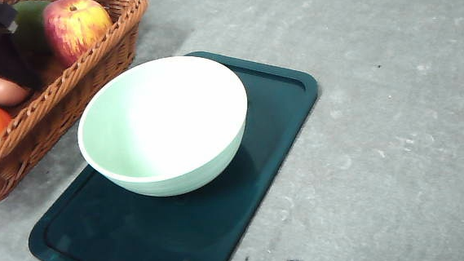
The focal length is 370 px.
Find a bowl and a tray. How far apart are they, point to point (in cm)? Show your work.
Bowl: at (161, 129), depth ≈ 33.9 cm
Tray: at (117, 239), depth ≈ 29.7 cm
Difference in the image plane ≈ 9.9 cm
Depth difference = 33.9 − 29.7 = 4.2 cm
Total distance = √(difference in the image plane² + depth difference²) = √(9.9² + 4.2²) = 10.8 cm
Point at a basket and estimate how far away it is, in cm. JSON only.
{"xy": [42, 119], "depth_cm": 34.1}
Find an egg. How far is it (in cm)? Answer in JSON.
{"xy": [2, 92], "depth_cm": 38.5}
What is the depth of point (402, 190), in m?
0.291
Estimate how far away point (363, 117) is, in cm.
33.9
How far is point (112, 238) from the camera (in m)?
0.298
